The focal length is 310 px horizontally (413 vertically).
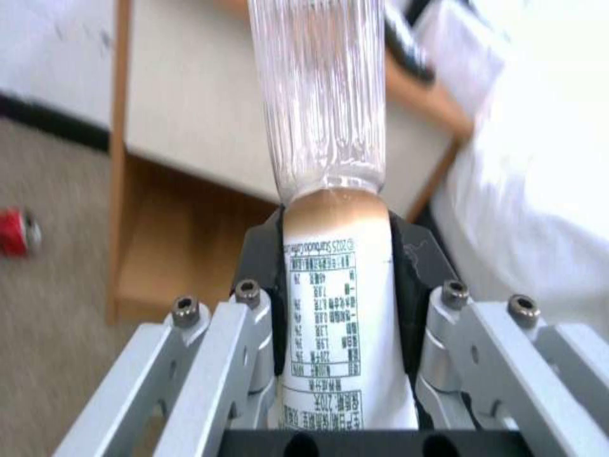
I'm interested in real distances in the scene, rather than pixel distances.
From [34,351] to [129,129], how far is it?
32.7cm

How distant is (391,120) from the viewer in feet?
1.152

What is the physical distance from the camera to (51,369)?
1.501 feet

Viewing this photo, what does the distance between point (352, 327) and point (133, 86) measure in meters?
0.313

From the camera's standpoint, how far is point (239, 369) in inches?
2.84

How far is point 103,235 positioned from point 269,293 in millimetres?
656

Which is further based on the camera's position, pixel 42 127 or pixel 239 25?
pixel 42 127

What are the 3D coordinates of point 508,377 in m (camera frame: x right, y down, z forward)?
(0.041, 0.022, 0.062)

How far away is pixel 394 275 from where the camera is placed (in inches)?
4.37

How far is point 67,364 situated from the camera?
47.0cm

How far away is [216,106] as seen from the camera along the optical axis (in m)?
0.330

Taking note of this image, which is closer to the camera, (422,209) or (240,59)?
(240,59)

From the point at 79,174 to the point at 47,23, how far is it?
0.721 feet

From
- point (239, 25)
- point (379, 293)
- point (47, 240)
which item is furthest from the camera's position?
point (47, 240)

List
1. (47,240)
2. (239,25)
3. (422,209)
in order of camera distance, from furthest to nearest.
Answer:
(47,240)
(422,209)
(239,25)

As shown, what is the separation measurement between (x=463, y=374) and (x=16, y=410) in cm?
56.8

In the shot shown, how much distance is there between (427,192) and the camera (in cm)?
41.3

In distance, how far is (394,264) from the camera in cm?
11.1

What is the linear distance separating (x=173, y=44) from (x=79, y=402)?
16.32 inches

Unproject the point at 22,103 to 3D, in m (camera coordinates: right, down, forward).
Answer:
(-0.568, -0.190, 0.622)

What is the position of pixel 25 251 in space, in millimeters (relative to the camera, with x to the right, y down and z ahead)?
(-461, 27, 509)

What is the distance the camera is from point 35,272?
518 millimetres

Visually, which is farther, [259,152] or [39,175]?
[39,175]
